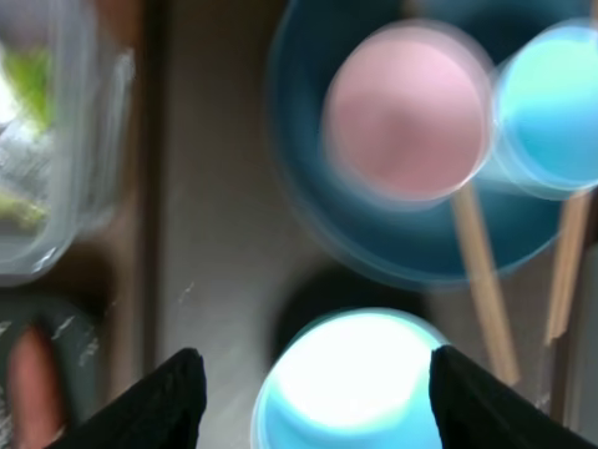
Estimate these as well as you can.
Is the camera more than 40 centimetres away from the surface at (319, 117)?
no
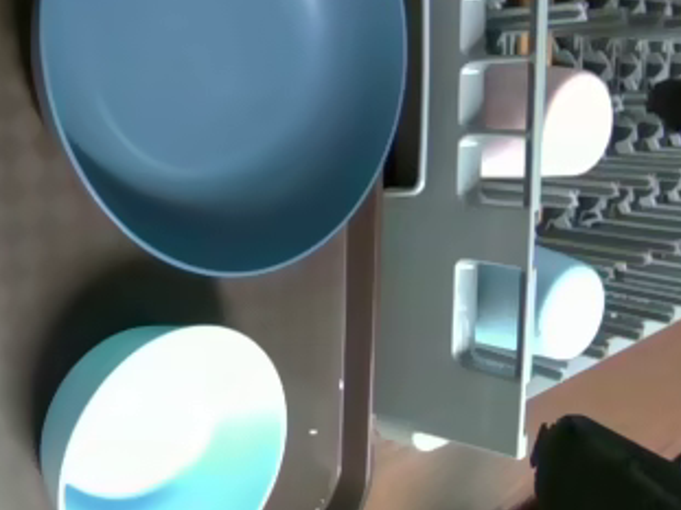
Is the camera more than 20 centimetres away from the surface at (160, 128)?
yes
